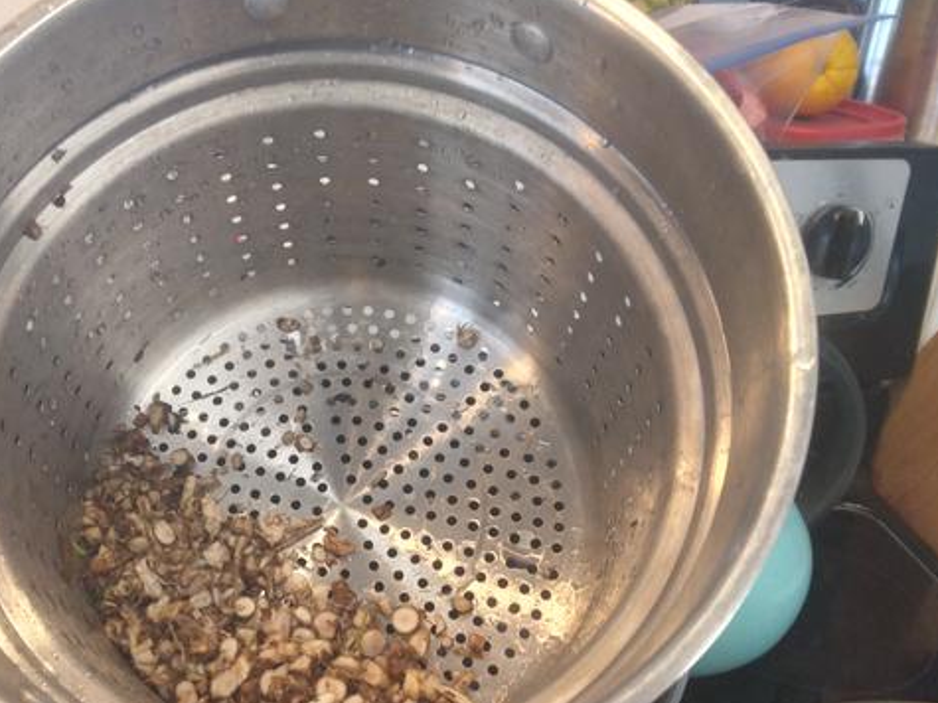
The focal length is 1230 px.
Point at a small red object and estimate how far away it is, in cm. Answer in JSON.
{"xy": [838, 127], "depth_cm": 75.2}
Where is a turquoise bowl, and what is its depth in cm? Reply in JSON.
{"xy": [765, 603], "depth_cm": 64.6}
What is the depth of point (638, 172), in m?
0.56
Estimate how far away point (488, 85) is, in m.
0.58
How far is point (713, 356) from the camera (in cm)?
52.7
